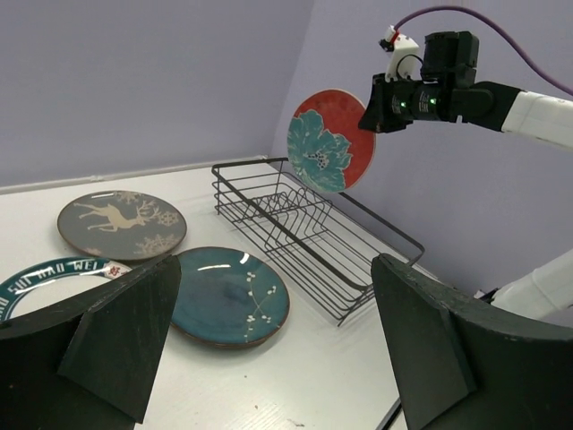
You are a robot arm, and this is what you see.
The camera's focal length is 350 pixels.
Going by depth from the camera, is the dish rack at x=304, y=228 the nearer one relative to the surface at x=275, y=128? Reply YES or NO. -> YES
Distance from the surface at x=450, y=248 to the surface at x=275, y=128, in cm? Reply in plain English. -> The actual distance between the surface at x=275, y=128 and the surface at x=450, y=248 is close to 64 cm.
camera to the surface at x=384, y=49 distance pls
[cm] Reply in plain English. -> The distance between the lens and the surface at x=384, y=49 is 57 cm.
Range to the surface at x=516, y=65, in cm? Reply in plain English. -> Along the camera's viewing axis, the surface at x=516, y=65 is 68 cm out.
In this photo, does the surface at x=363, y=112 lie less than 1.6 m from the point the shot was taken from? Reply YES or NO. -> YES
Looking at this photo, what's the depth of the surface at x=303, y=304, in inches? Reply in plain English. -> The z-distance from the camera to the surface at x=303, y=304 is 25 in.
